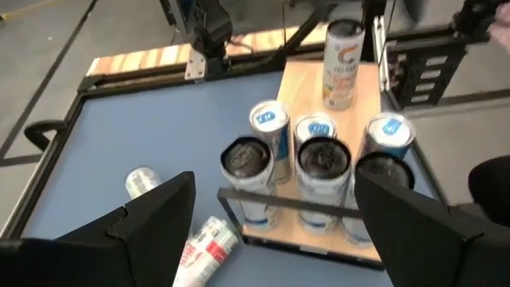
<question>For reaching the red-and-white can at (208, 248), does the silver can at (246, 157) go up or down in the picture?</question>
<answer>down</answer>
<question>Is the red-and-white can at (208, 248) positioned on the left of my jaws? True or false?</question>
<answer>true</answer>
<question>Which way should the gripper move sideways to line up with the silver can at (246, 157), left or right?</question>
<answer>left</answer>
